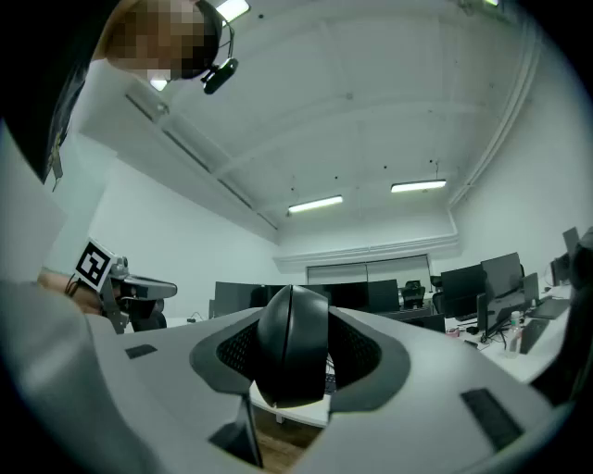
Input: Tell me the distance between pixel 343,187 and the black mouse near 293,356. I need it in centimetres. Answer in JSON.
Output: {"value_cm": 350.6}
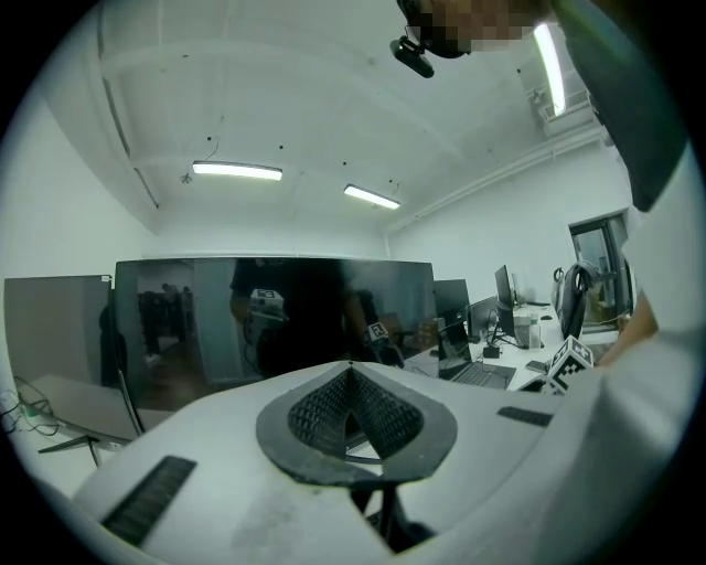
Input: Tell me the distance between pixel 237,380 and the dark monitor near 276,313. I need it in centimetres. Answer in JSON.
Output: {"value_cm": 12.1}
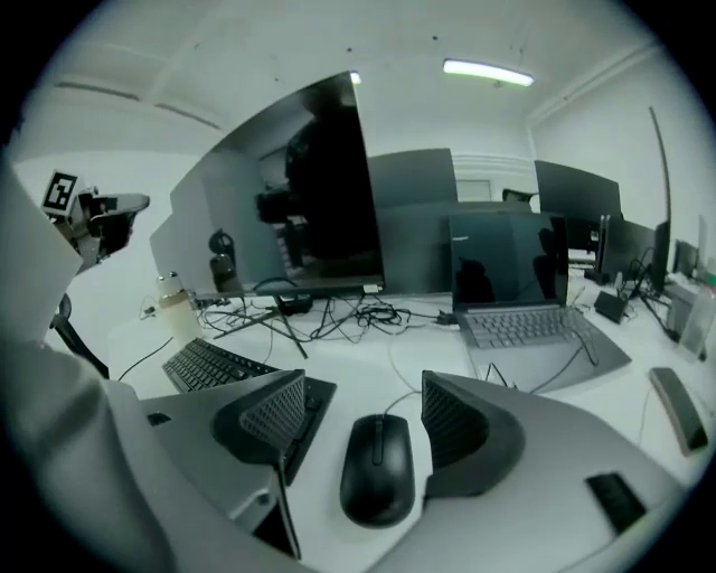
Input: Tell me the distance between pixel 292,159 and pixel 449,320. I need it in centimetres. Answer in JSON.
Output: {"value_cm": 42.5}
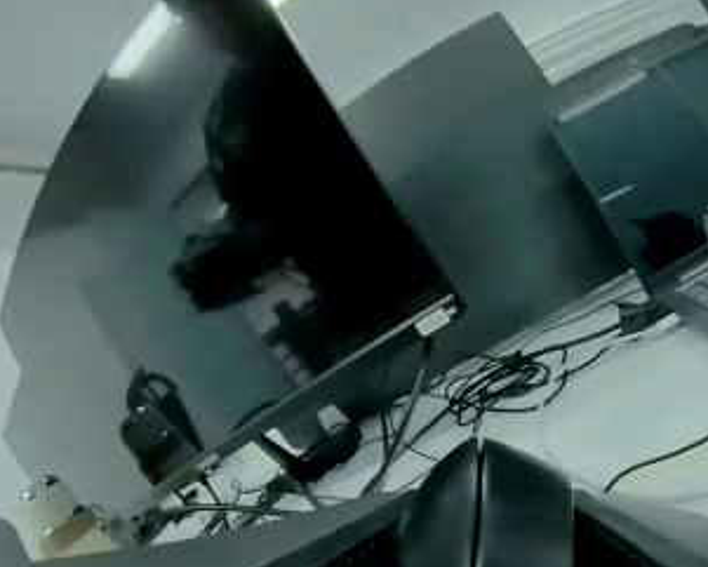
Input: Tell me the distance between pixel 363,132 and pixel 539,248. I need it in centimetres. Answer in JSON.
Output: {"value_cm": 39.0}
